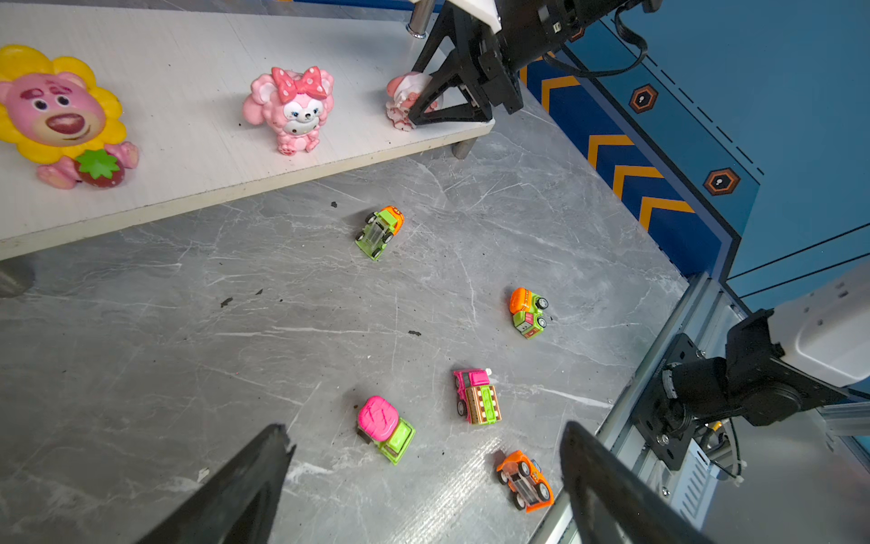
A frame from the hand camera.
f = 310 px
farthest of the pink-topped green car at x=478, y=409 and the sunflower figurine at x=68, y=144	pink-topped green car
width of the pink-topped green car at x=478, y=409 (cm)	3
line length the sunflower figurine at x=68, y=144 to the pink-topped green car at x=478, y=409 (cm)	33
